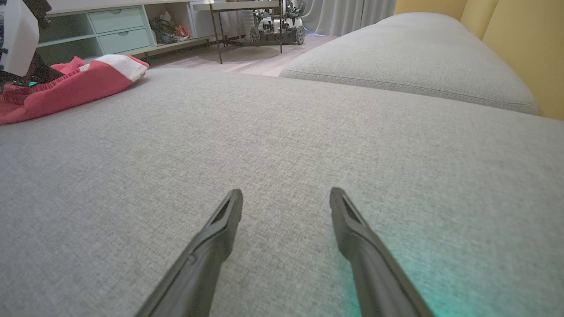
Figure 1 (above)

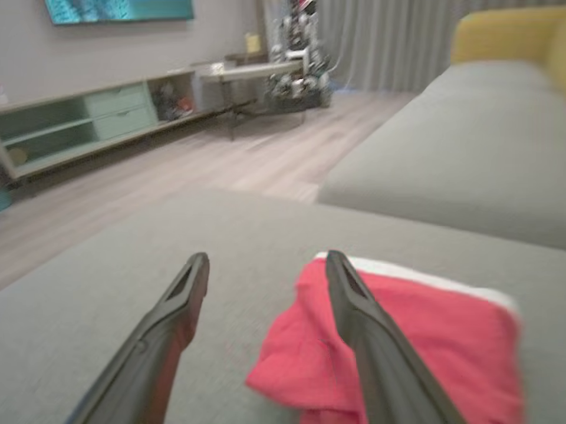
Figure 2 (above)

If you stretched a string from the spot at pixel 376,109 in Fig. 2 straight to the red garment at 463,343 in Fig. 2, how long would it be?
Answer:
294.1 cm
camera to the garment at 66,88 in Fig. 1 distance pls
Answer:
24.3 cm
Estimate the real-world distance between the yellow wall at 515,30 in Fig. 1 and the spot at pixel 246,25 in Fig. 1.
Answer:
326.6 cm
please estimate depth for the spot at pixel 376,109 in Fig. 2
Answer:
283.4 cm
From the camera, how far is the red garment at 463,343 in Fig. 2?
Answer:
18.2 cm
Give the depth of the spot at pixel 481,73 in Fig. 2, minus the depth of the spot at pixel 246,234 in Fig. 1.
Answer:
160.8 cm
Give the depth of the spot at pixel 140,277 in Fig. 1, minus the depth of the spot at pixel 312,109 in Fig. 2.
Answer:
-295.6 cm
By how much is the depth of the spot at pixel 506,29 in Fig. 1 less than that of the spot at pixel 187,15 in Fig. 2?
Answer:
189.7 cm
